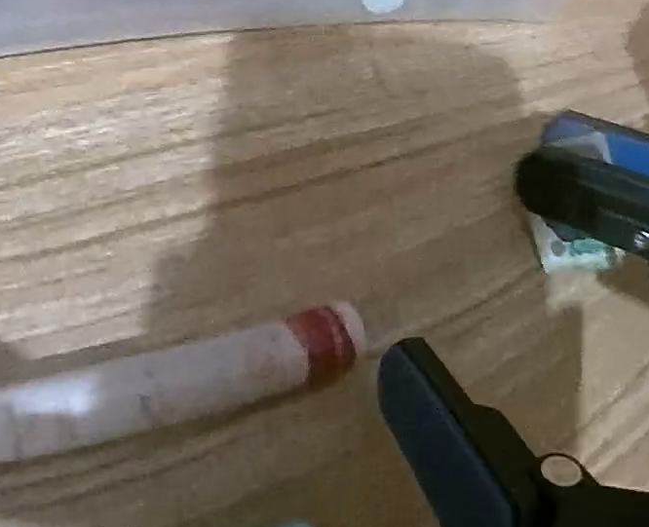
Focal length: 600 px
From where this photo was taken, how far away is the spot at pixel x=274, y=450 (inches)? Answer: 4.9 in, roughly.
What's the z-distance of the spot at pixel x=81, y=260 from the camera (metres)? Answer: It's 0.126 m away.
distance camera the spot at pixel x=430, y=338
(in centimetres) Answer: Around 15.1 cm.
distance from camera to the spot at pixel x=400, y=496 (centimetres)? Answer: Depth: 13.2 cm.
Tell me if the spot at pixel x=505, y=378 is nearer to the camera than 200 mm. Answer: Yes.
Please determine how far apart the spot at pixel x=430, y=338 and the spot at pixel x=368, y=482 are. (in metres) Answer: About 0.039 m apart.
